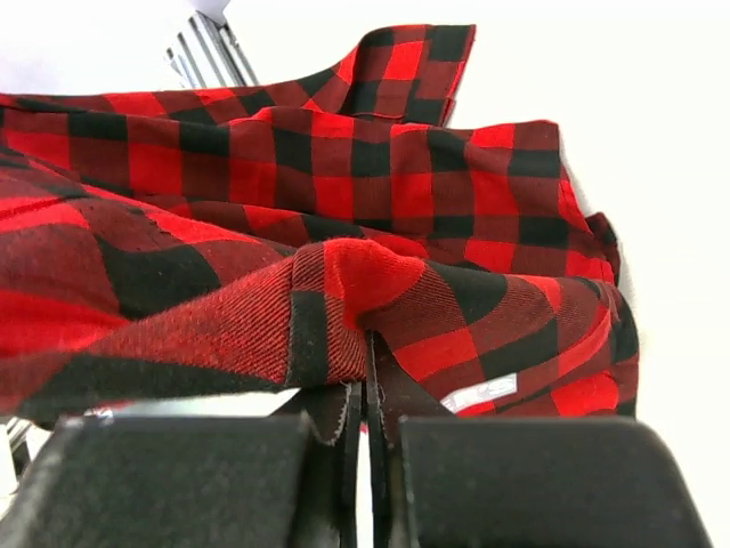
### Say the depth of the spot at pixel column 402, row 31. In centimeters, please.
44.9

### The spot at pixel column 415, row 207 is how far from the camera in centimeters?
37.7

### Could you tell me how far apart the spot at pixel column 666, row 391 and the spot at pixel column 415, row 207 really are in centimeters?
23.3

### Which has more distance from the camera: the spot at pixel column 172, row 356 or the spot at pixel column 684, row 33?
spot at pixel column 684, row 33

### distance from camera to the spot at pixel column 666, row 391 in centimeters?
31.9

### Straight-line distance, the spot at pixel column 172, row 356 to the spot at pixel column 241, row 109 in centimeters?
37.2

### From the camera's viewpoint, is the spot at pixel column 171, row 19 closer in than the spot at pixel column 241, row 109? Yes or no?
no

